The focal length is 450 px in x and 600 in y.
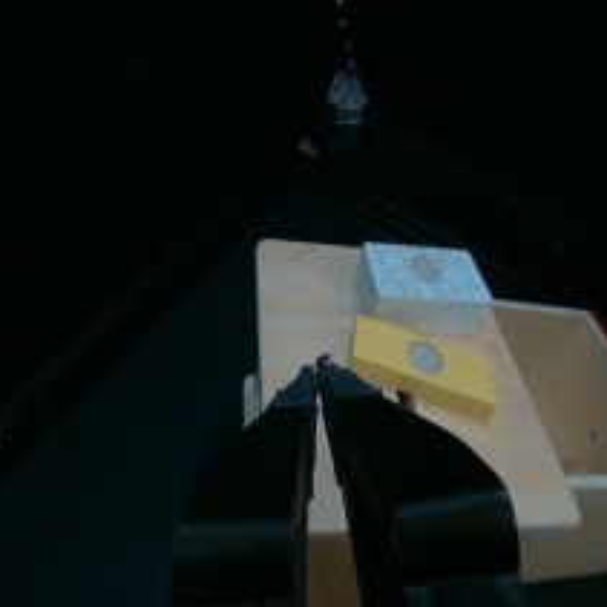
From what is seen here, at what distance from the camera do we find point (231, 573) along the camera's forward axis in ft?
0.226

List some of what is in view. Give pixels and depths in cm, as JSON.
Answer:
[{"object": "yellow block", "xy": [427, 363], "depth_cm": 22.5}, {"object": "pale block", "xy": [421, 280], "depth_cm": 24.7}]

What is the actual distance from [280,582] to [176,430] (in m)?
0.256

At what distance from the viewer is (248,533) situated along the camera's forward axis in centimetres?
7.1

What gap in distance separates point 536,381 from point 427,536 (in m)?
0.319

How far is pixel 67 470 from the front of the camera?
280 millimetres

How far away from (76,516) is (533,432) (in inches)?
10.11

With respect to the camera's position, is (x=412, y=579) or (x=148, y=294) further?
(x=148, y=294)

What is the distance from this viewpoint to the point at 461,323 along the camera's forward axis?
0.252 m

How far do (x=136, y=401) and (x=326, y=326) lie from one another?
0.155m

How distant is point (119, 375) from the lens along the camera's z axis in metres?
0.327

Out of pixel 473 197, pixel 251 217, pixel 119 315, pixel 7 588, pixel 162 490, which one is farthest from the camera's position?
pixel 473 197

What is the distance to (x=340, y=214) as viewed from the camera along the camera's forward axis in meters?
0.507

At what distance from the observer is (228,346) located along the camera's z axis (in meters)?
0.360

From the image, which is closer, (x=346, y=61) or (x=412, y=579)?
(x=412, y=579)

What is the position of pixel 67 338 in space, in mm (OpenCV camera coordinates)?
(-167, 18, 321)

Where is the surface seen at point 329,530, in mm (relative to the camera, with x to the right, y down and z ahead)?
(10, 67, 177)

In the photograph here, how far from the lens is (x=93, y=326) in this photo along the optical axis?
0.332 m
